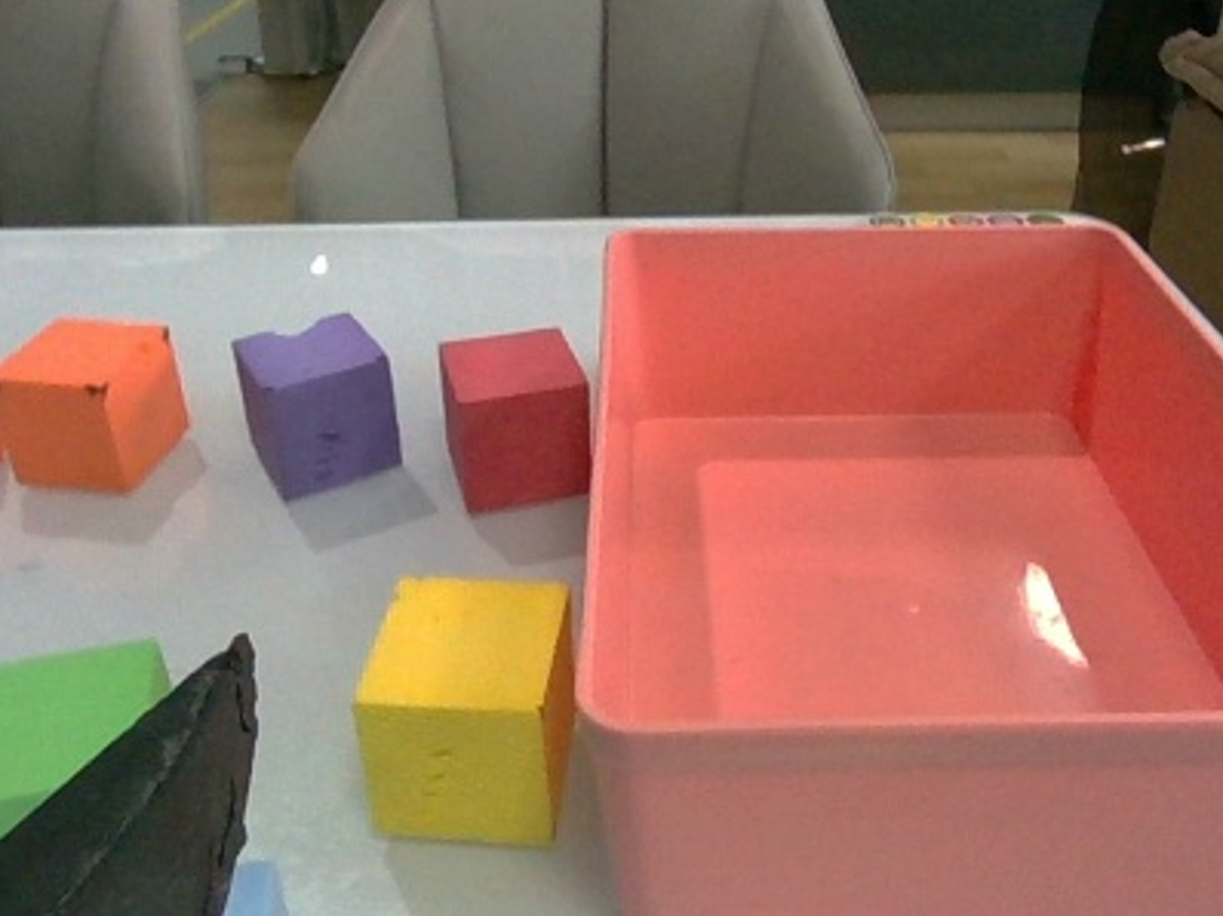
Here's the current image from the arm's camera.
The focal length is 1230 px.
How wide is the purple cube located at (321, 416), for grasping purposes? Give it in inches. 2.6 inches
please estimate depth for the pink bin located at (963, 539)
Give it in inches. 21.2 inches
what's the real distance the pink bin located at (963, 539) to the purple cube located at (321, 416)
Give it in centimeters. 29.5 centimeters
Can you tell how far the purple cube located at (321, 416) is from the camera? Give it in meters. 0.565 meters
